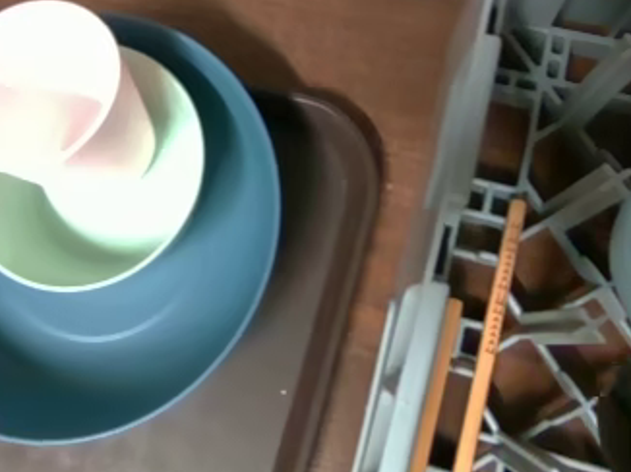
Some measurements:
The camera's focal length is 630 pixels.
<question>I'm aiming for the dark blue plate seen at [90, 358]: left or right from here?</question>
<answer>left</answer>
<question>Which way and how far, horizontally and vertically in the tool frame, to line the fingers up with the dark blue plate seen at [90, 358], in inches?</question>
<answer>4 in to the left and 5 in down</answer>
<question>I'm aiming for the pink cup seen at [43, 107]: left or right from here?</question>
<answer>left</answer>
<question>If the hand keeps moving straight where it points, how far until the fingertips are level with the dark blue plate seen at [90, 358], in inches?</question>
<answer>7 in</answer>
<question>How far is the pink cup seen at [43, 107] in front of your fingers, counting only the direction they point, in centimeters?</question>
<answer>20 cm</answer>
